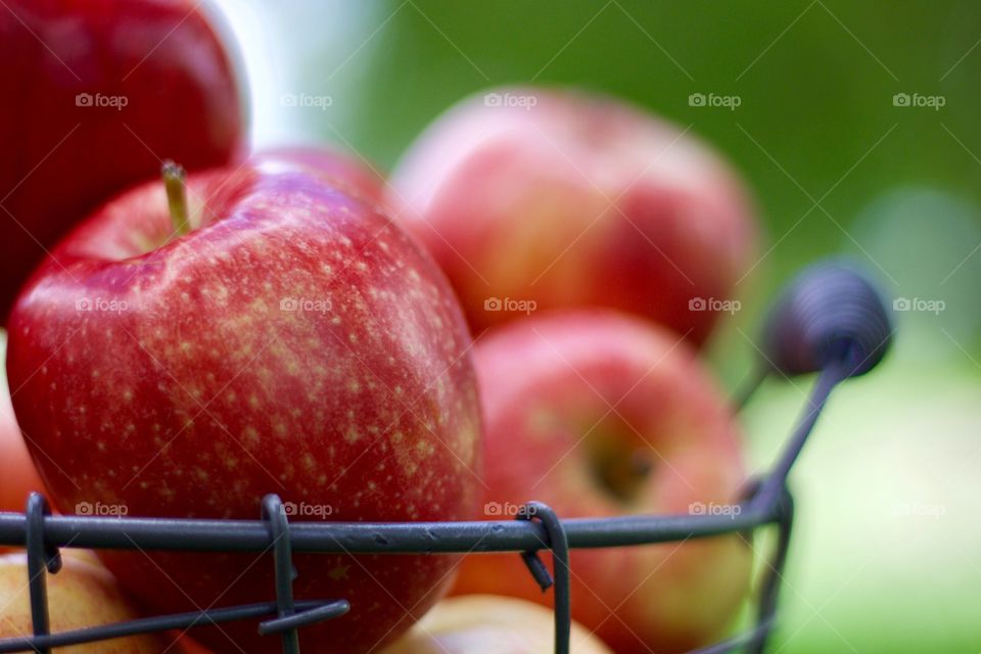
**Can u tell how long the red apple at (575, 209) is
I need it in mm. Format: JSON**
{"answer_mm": 84}

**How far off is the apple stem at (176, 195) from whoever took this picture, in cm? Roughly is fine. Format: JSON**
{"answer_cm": 23}

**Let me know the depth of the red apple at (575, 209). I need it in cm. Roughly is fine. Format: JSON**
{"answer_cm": 32}

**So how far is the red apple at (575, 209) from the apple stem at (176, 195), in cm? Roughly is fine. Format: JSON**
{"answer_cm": 12}

